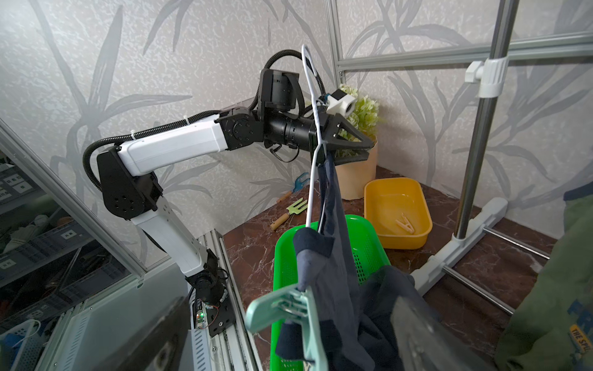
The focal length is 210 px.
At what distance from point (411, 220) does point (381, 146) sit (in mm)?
345

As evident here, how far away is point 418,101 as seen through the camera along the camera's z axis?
657 millimetres

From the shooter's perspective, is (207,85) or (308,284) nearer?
(308,284)

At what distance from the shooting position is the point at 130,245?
2.484ft

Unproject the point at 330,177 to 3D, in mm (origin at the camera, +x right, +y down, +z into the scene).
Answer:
(66, -14, 339)

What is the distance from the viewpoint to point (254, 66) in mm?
733

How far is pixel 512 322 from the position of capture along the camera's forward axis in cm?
37.0

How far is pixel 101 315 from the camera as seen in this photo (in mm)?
693

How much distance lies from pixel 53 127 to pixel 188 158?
501 millimetres

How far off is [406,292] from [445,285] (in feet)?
0.533

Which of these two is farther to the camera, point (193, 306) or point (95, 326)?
point (95, 326)

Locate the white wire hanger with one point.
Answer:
[313,186]

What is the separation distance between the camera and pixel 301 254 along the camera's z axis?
14.0 cm

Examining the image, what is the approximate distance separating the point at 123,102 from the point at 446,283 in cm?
95.9

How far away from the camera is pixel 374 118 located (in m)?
0.660

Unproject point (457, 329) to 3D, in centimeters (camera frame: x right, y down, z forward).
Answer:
(33.2, 26.1, 41.0)

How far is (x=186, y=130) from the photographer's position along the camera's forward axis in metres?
0.360

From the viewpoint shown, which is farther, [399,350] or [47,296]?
[47,296]
